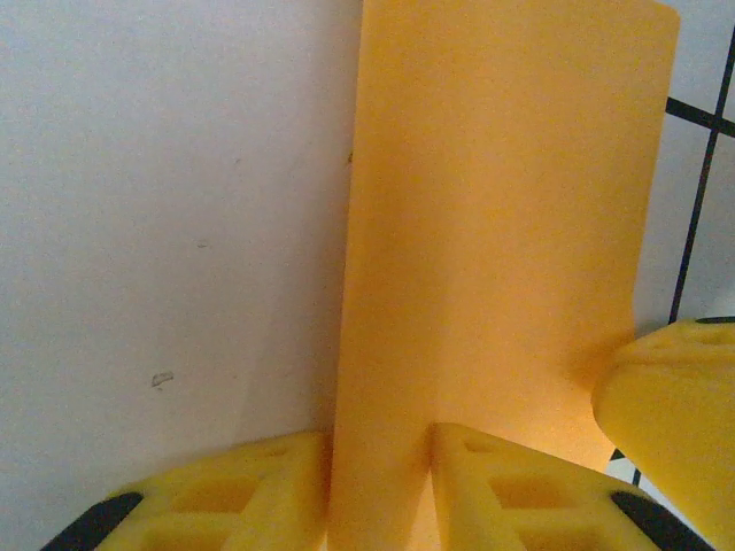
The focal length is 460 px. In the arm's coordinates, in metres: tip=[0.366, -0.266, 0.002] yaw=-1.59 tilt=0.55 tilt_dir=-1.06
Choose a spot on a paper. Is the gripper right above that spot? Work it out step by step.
Paper: pixel (494, 206)
Spot straight below the gripper: (372, 443)
Offset right in the picture ≈ 0.028 m
Offset up in the picture ≈ 0.048 m
Picture right, in the arm's axes = (cos(yaw), sin(yaw)) = (cos(-1.59), sin(-1.59)) = (-0.019, -1.000)
Picture up, in the arm's axes = (-sin(yaw), cos(yaw)) = (1.000, -0.019)
Move = offset right · picture right + offset up · picture up = 0.028 · (-0.019, -1.000) + 0.048 · (1.000, -0.019) = (0.047, -0.029) m
Goal = tip + move = (0.366, -0.266) + (0.047, -0.029) = (0.413, -0.295) m
Distance to move = √(0.047² + (-0.029)²) = 0.055 m
Lined up (within 0.02 m)? 0.055 ≥ 0.02, so no
